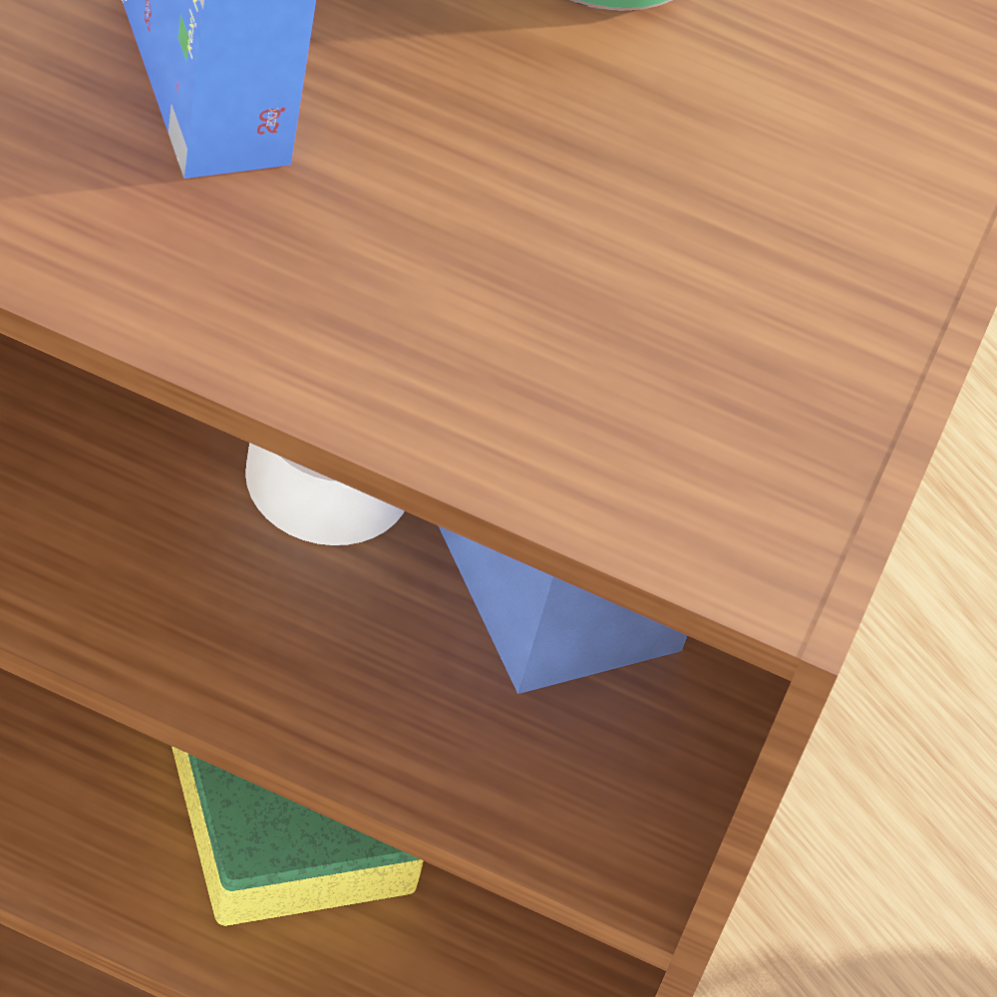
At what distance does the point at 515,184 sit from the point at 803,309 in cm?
7.7

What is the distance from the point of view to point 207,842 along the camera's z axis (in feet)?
2.947

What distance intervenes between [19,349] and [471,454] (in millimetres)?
219

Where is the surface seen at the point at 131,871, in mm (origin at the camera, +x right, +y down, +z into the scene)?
(-113, 115, 910)

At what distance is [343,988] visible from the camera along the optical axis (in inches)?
35.34

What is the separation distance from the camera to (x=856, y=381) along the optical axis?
2.329 ft

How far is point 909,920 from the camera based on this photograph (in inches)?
43.96

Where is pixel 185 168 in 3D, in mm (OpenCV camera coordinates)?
(-75, -79, 711)

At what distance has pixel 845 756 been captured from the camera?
1157 mm

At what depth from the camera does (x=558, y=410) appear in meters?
0.689

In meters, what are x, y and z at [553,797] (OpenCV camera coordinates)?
(0.015, 0.079, 0.788)

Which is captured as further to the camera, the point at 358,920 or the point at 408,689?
the point at 358,920

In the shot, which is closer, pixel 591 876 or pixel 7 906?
pixel 591 876

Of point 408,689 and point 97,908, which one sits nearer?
point 408,689

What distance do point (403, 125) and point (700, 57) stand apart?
0.280ft

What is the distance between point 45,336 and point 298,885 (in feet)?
0.871

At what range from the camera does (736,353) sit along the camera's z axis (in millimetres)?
709

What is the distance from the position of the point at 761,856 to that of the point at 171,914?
29.7cm

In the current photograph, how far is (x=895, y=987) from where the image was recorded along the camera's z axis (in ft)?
3.603

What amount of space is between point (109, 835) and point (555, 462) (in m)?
0.294

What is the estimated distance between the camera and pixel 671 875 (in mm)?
779
